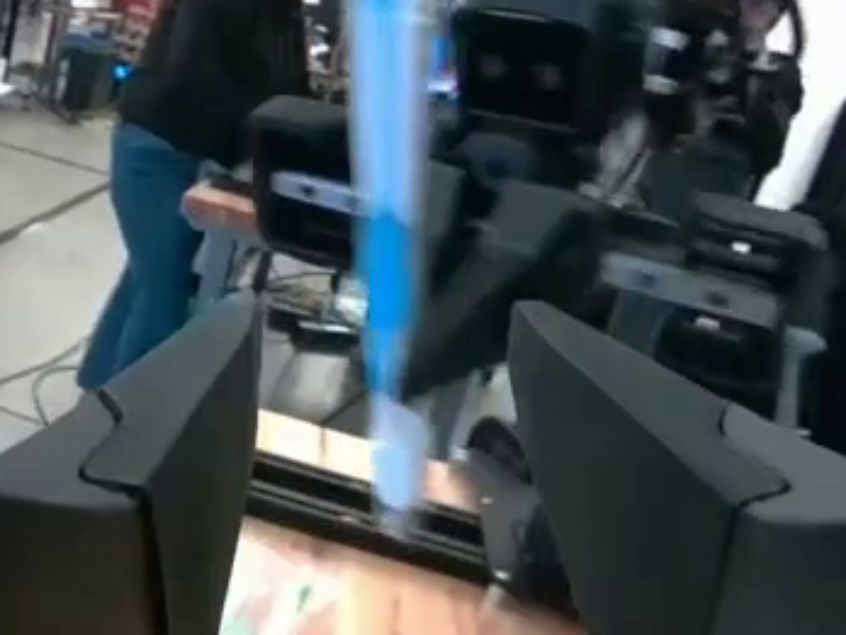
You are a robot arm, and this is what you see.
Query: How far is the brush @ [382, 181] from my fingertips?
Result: 6.4 centimeters
